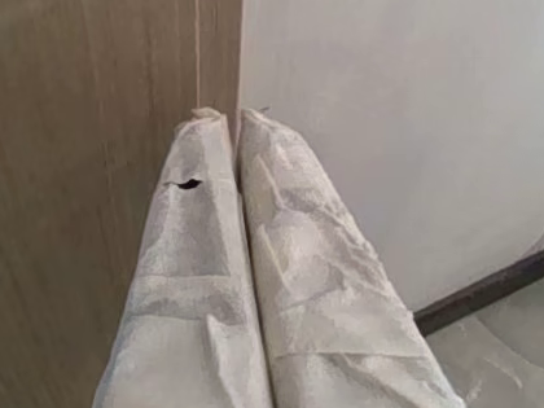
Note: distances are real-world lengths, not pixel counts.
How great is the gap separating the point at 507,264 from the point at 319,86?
479mm

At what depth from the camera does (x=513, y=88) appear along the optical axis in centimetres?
57.5

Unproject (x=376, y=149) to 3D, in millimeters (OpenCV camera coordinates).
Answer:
(63, -34, 545)

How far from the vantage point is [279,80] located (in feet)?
1.425

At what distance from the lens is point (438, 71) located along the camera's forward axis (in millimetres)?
510

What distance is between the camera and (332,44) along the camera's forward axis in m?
0.434

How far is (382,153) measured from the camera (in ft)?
1.812

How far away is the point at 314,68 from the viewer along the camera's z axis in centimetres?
44.0

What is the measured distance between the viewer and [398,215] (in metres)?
0.638

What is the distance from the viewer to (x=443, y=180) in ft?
2.075

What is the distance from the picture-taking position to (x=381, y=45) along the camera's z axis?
18.00 inches

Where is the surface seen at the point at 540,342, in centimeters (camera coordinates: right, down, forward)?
(25.7, 13.4, 86.7)

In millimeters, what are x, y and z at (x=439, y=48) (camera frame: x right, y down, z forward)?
(92, -87, 489)

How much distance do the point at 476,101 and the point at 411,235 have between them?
0.153 meters
